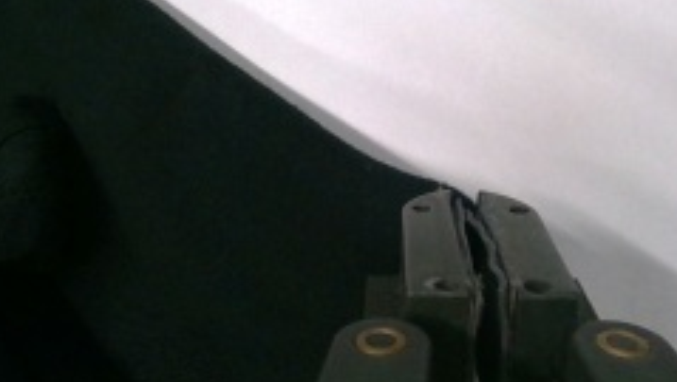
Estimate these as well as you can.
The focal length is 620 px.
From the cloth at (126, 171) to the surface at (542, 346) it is 10 centimeters.
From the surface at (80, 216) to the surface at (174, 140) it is 3 centimeters.
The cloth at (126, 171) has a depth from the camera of 14 centimeters.
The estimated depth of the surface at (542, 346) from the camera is 7 centimeters.
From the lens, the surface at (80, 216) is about 14 centimeters away.
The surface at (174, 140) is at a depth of 14 centimeters.
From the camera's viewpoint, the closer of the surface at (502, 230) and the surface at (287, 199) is the surface at (502, 230).
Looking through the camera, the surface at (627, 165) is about 12 centimeters away.
